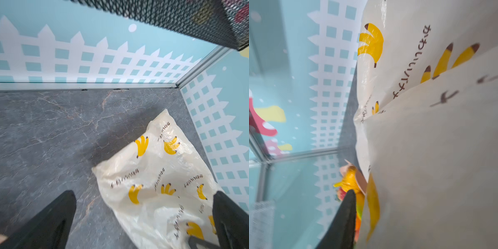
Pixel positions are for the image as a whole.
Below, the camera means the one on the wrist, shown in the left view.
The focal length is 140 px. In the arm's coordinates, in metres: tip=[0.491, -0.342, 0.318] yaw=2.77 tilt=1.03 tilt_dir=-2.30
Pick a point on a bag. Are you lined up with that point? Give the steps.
Bag: at (156, 172)
Going straight down, the gripper lands at: (75, 198)
Offset right in the picture ≈ 0.190 m
Offset up in the picture ≈ 0.058 m
Picture right, in the arm's axes = (cos(yaw), sin(yaw)) = (cos(2.77), sin(2.77)) = (-0.932, 0.363)
Picture up, in the arm's axes = (-sin(yaw), cos(yaw)) = (-0.363, -0.932)
Move = offset right × picture right + offset up × picture up = 0.190 × (-0.932, 0.363) + 0.058 × (-0.363, -0.932) = (-0.198, 0.015) m
Target = tip + move = (0.491, -0.342) + (-0.198, 0.015) = (0.293, -0.327) m
Length of the move = √((-0.198)² + 0.015²) = 0.199 m
Lined up (within 0.02 m)? 0.199 ≥ 0.02, so no
